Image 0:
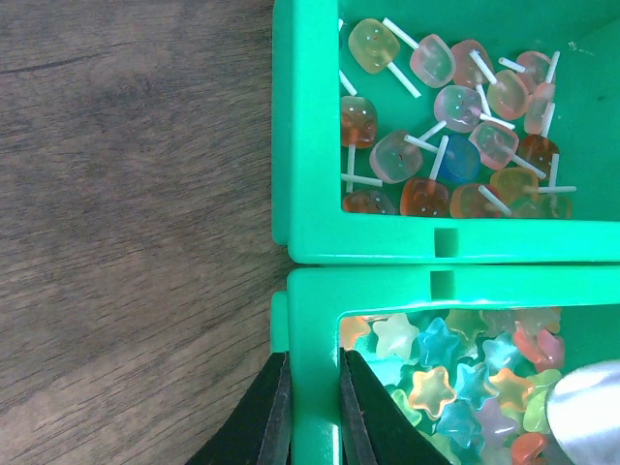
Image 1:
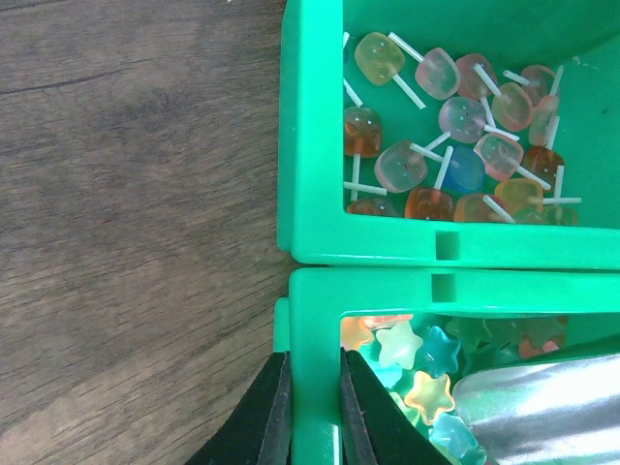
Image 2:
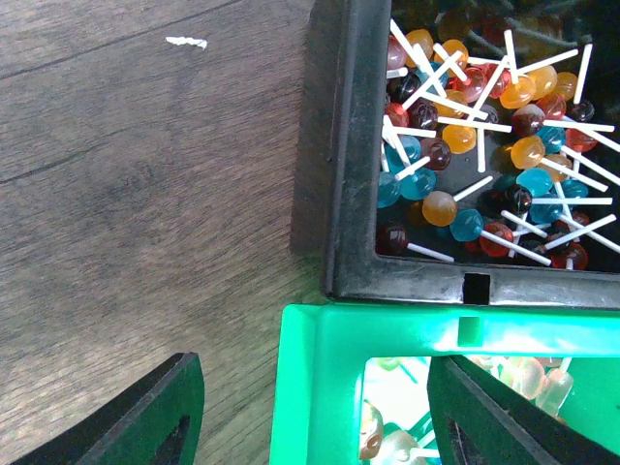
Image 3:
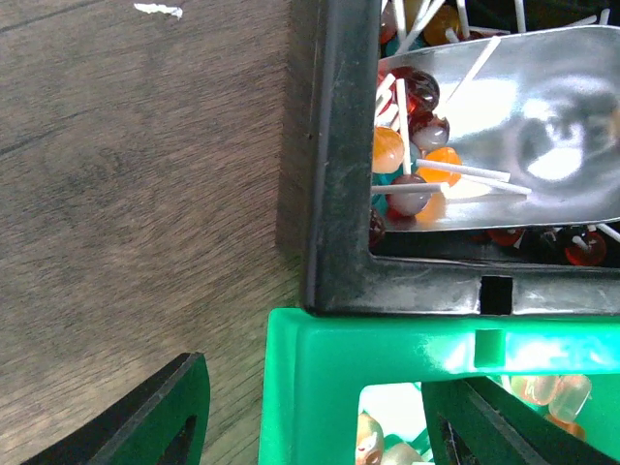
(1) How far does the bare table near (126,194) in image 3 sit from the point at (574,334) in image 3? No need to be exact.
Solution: Roughly 13 cm.
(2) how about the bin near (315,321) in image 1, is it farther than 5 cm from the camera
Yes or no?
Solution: Yes.
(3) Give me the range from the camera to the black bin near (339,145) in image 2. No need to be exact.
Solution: Roughly 9 cm.
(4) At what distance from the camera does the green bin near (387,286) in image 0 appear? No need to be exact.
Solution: Roughly 8 cm.
